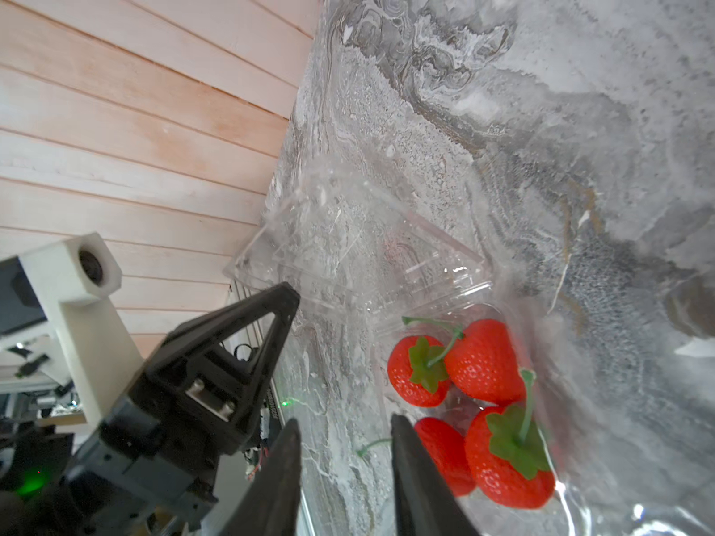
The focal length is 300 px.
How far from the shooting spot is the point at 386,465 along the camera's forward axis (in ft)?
0.78

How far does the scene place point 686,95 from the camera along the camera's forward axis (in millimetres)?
123

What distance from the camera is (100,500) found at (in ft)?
0.44

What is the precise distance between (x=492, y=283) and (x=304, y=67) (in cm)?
44.8

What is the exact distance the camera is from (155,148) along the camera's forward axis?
1.473 feet

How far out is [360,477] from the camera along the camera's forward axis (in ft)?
0.86

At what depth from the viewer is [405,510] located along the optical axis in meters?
0.08

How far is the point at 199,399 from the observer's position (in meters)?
0.14

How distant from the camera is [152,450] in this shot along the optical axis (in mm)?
121

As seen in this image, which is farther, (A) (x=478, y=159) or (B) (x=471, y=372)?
(A) (x=478, y=159)

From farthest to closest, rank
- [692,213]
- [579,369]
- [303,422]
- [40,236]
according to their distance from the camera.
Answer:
1. [40,236]
2. [303,422]
3. [579,369]
4. [692,213]

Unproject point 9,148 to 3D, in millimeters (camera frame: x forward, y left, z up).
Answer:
(385, 467, 150)

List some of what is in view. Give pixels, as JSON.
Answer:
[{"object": "open clear container", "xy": [430, 283]}]

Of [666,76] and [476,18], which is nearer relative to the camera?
[666,76]

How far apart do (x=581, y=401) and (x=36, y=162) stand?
2.109 feet

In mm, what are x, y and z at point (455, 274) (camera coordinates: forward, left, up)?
(202, -65, -4)

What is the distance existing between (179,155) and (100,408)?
439mm

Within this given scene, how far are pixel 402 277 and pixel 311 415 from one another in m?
0.20
